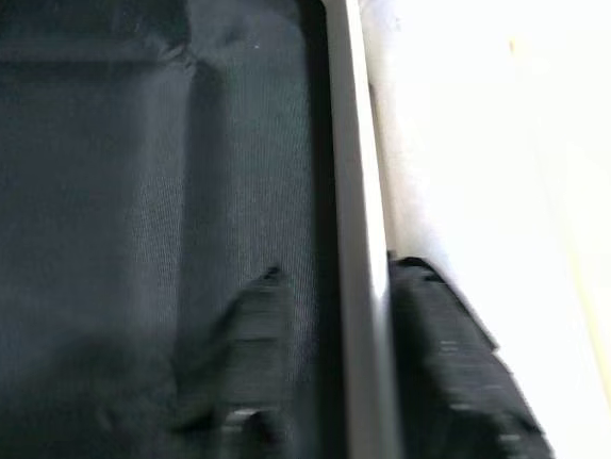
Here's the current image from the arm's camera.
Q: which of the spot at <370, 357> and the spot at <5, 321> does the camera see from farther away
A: The spot at <5, 321>.
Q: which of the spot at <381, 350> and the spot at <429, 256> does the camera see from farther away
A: The spot at <429, 256>.
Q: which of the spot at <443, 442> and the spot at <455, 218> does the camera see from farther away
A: The spot at <455, 218>.
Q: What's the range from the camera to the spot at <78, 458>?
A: Approximately 3.9 inches.
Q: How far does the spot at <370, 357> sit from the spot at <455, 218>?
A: Approximately 1.7 inches.
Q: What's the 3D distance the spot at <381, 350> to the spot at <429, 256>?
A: Approximately 1.2 inches.
